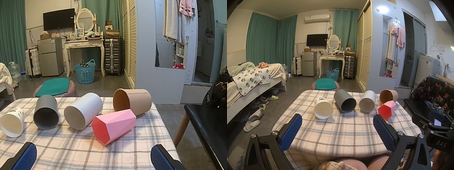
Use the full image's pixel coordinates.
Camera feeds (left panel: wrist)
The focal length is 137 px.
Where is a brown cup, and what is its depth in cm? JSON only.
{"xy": [132, 101], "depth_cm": 34.8}
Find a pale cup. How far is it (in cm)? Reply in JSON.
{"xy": [83, 113], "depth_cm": 32.8}
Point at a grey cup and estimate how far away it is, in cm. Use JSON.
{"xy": [46, 112], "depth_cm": 41.0}
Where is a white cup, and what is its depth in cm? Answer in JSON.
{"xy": [13, 121], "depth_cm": 32.1}
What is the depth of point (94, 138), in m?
0.325
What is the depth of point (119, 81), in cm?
231.0
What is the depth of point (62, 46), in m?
2.768
